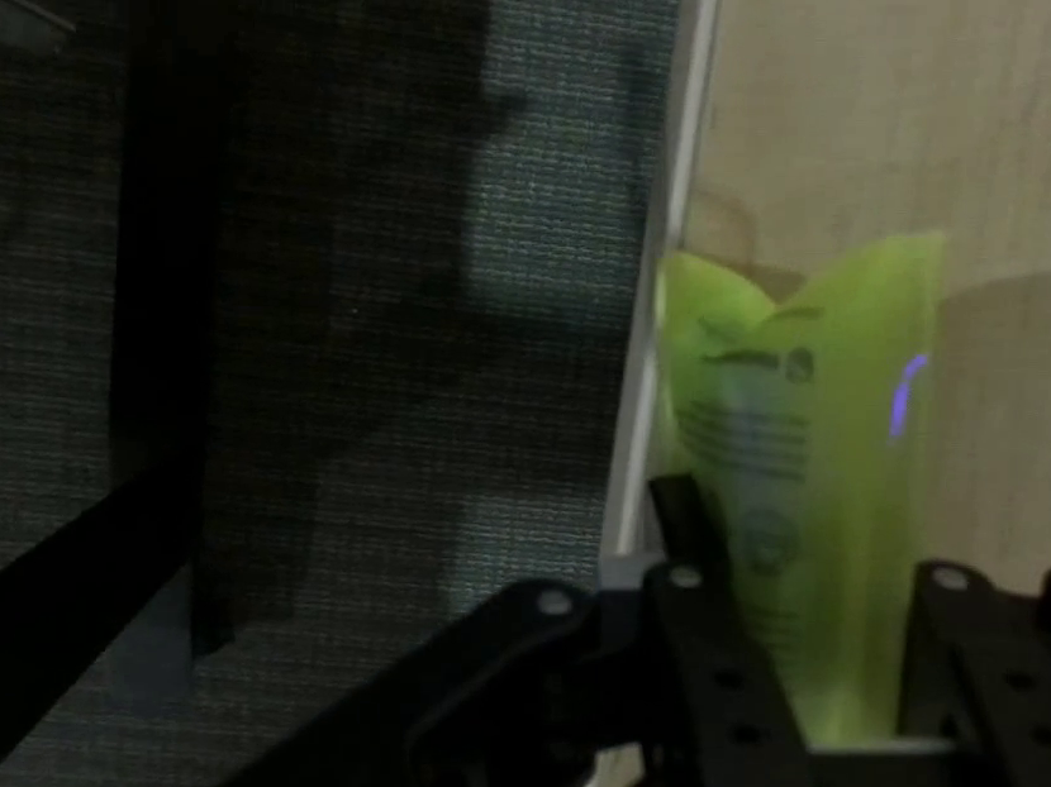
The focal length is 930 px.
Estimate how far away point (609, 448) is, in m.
1.010
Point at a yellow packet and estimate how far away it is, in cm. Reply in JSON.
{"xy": [822, 477], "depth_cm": 13.0}
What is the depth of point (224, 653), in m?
1.001
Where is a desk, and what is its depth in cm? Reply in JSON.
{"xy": [1018, 146], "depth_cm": 16.7}
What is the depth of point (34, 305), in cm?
91.1
